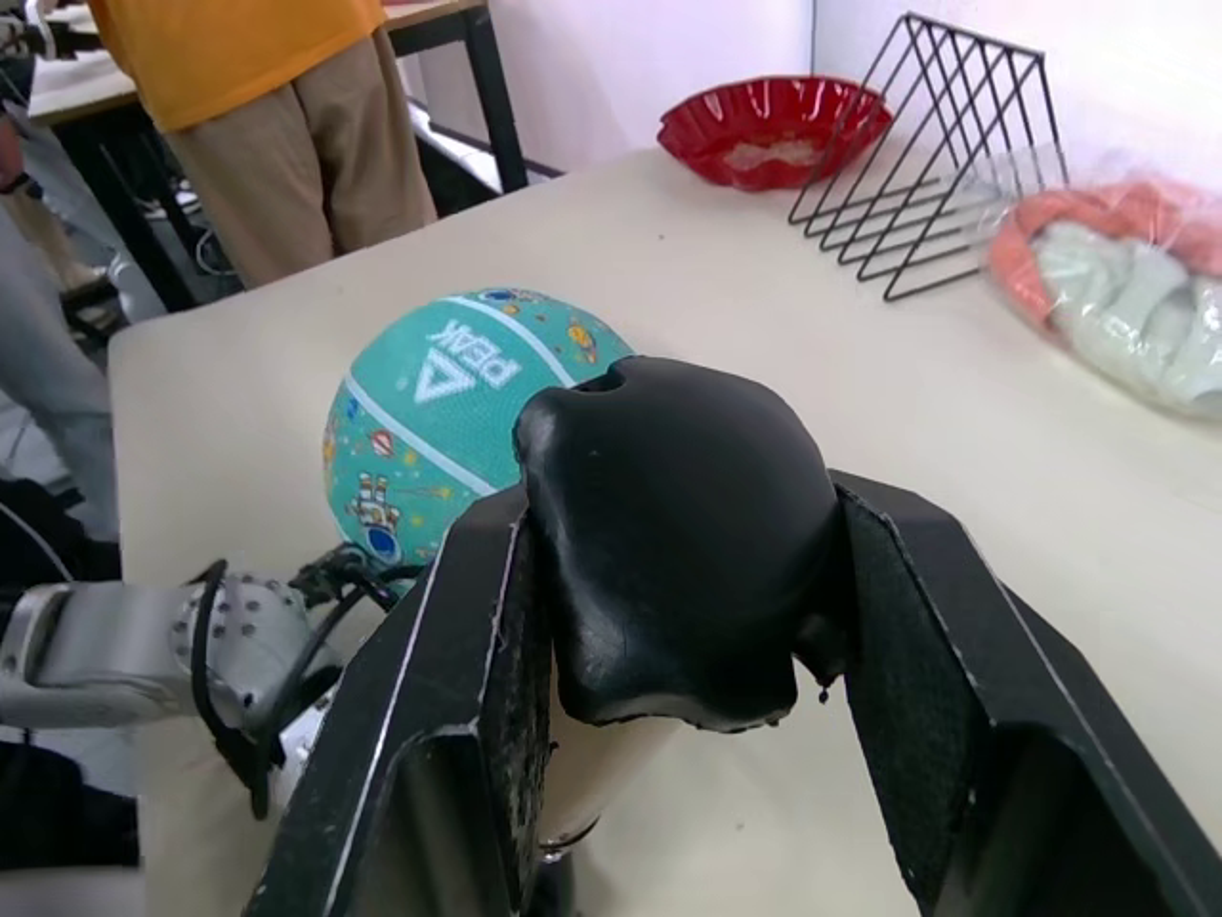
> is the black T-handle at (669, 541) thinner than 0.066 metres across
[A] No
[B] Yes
[B]
